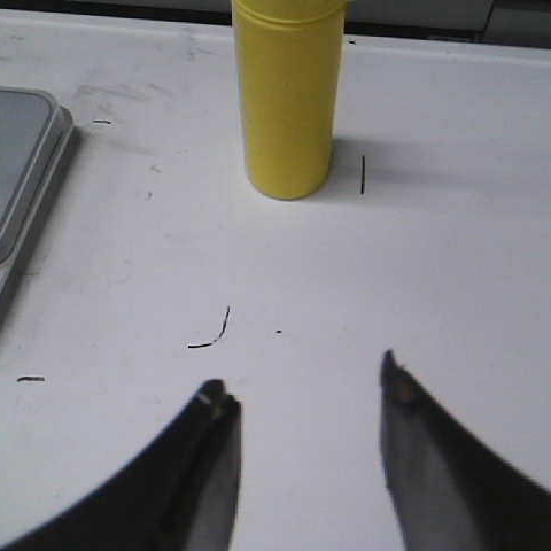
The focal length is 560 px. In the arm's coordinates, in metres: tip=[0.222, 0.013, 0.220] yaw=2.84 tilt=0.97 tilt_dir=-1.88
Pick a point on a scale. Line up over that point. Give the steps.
Scale: at (0, 138)
Spot straight below the gripper: below the picture
Error right in the picture ≈ -0.204 m
Error up in the picture ≈ 0.251 m
Picture right, in the arm's axes = (cos(yaw), sin(yaw)) = (cos(2.84), sin(2.84)) = (-0.955, 0.297)
Picture up, in the arm's axes = (-sin(yaw), cos(yaw)) = (-0.297, -0.955)
Move = error right × picture right + error up × picture up = -0.204 × (-0.955, 0.297) + 0.251 × (-0.297, -0.955) = (0.120, -0.300) m
New position = tip + move = (0.222, 0.013) + (0.120, -0.300) = (0.342, -0.287) m
Length of the move = √(0.120² + (-0.300)²) = 0.323 m
Lined up before moving (within 0.02 m)? 0.323 ≥ 0.02, so no
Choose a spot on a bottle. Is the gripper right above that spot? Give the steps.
Bottle: at (286, 39)
Spot straight below the gripper: below the picture
Error right in the picture ≈ -0.007 m
Error up in the picture ≈ 0.216 m
Picture right, in the arm's axes = (cos(yaw), sin(yaw)) = (cos(2.84), sin(2.84)) = (-0.955, 0.297)
Picture up, in the arm's axes = (-sin(yaw), cos(yaw)) = (-0.297, -0.955)
Move = error right × picture right + error up × picture up = -0.007 × (-0.955, 0.297) + 0.216 × (-0.297, -0.955) = (-0.057, -0.208) m
New position = tip + move = (0.222, 0.013) + (-0.057, -0.208) = (0.165, -0.195) m
Length of the move = √((-0.057)² + (-0.208)²) = 0.216 m
Lined up (within 0.02 m)? 0.216 ≥ 0.02, so no
